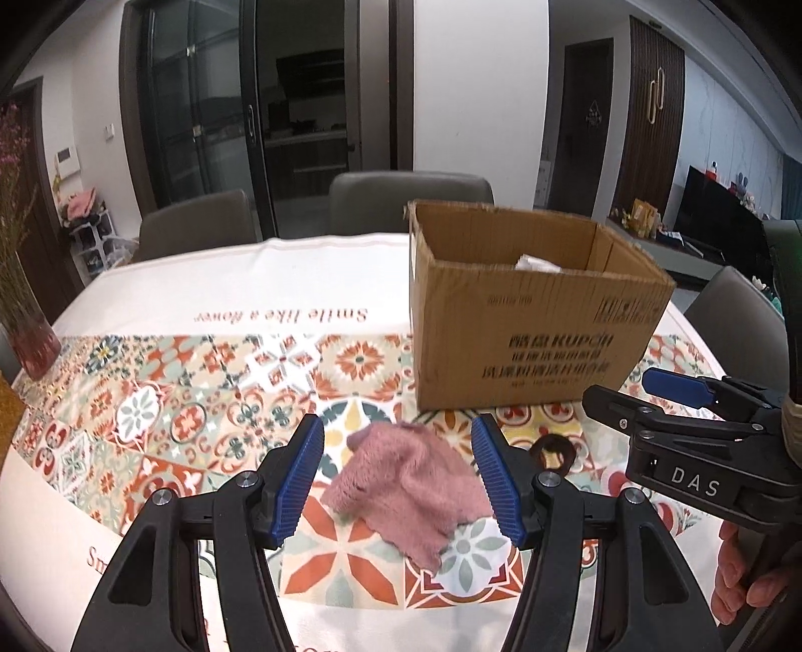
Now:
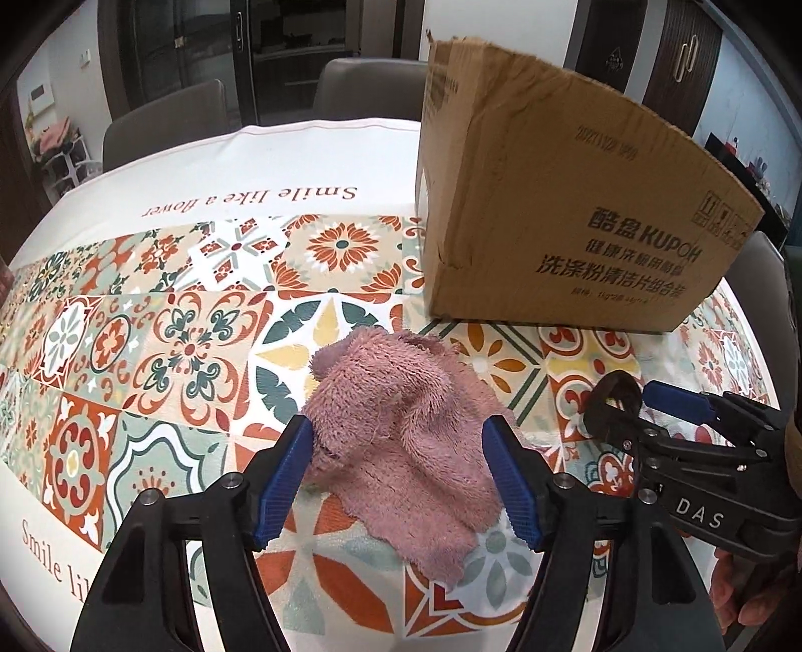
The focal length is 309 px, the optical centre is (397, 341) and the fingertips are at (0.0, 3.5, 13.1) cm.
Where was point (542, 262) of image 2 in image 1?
[483, 371]
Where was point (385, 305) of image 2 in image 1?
[390, 403]
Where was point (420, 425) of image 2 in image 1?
[410, 472]
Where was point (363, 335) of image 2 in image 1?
[376, 425]
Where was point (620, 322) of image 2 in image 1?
[562, 396]
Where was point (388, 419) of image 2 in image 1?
[392, 469]
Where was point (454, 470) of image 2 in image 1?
[431, 499]
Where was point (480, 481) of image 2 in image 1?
[448, 506]
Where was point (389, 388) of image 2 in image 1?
[392, 451]
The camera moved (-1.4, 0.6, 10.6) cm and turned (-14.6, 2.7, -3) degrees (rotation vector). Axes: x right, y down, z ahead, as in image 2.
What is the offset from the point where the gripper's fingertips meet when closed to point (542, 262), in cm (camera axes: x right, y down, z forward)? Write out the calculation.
Match in image 1: (483, 371)
Lens distortion: too large to triangulate
Estimated depth ≈ 14.2 cm
Right of the camera ≈ 7.4 cm
Down from the camera ≈ -4.1 cm
From the fingertips = (right, down, depth) - fingertips = (7.4, -4.1, 14.2) - (0.0, 3.5, 13.1) = (7.4, -7.6, 1.1) cm
Would closing now pinch that exact spot? no
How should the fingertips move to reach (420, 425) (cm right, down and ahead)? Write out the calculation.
Match in image 1: (410, 472)
Lens distortion: too large to triangulate
Estimated depth ≈ 12.2 cm
Right of the camera = (x - centre x) * depth / focal length = (420 - 397) * 12.2 / 309 = 0.9 cm
Down from the camera = (y - centre y) * depth / focal length = (425 - 341) * 12.2 / 309 = 3.3 cm
From the fingertips = (right, down, depth) - fingertips = (0.9, 3.3, 12.2) - (0.0, 3.5, 13.1) = (0.9, -0.2, -0.9) cm
Would closing now pinch that exact spot? yes
